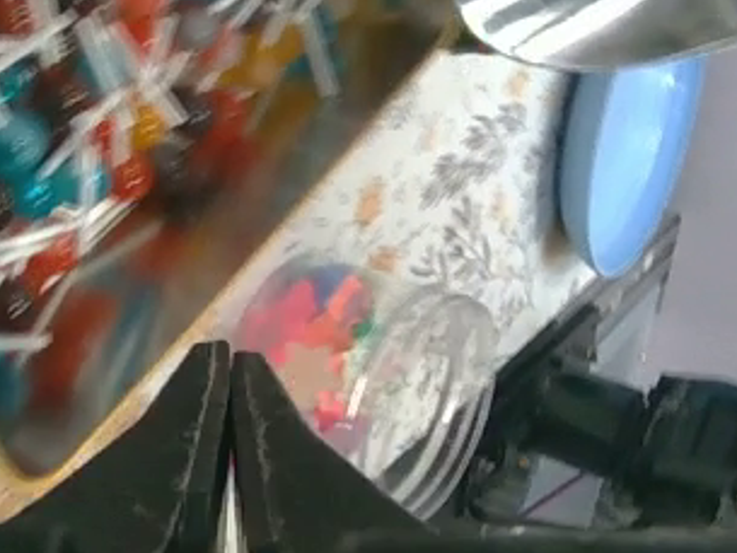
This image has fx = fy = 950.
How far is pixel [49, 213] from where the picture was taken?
20.7 centimeters.
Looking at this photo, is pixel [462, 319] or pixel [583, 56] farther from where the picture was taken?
The more distant is pixel [462, 319].
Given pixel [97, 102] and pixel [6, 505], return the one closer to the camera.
The closer one is pixel [97, 102].
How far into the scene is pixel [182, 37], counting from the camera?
Close to 23.4 centimeters.
